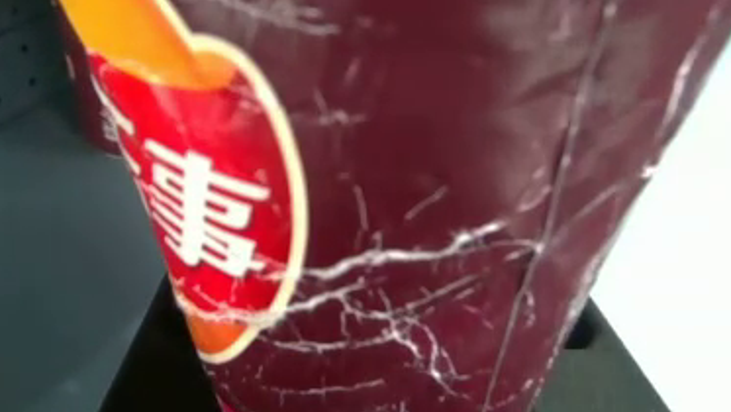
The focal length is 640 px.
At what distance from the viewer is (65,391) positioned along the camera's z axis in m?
0.278

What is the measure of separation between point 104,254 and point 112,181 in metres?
0.050

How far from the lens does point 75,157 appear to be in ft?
1.171

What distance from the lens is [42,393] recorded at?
0.275 metres

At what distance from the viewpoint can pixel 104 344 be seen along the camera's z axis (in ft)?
0.971

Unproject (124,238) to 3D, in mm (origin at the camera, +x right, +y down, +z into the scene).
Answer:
(-128, 17, 333)

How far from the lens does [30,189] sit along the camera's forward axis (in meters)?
0.337

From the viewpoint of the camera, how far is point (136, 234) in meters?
0.337

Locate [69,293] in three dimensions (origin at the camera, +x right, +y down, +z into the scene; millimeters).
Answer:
(-146, 43, 307)

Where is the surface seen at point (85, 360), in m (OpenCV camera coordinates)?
(-0.129, 0.071, 0.289)

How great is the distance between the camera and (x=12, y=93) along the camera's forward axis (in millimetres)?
351

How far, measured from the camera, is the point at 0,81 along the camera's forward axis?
0.341 meters

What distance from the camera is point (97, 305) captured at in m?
0.307
